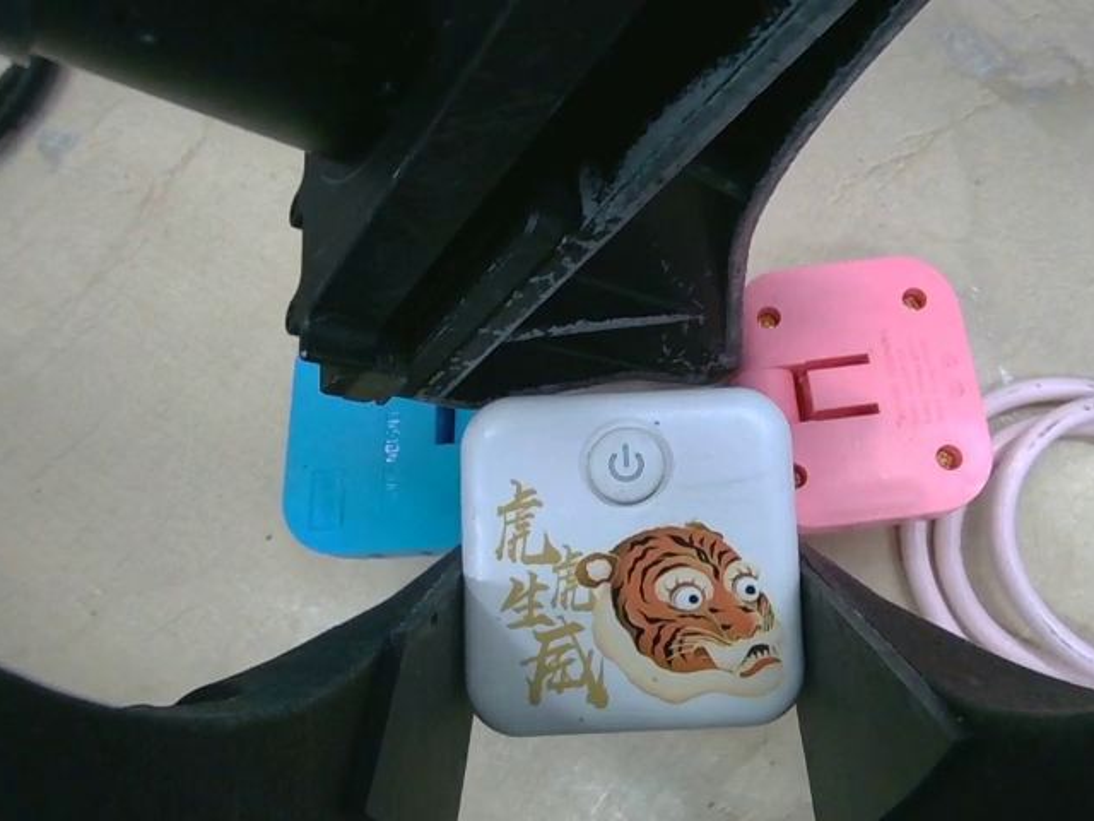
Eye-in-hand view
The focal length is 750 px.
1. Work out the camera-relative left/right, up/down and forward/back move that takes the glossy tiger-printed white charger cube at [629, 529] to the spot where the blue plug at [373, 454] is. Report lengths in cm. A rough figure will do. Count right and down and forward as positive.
-7, -1, 6
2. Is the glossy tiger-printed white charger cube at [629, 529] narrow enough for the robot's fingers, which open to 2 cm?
No.
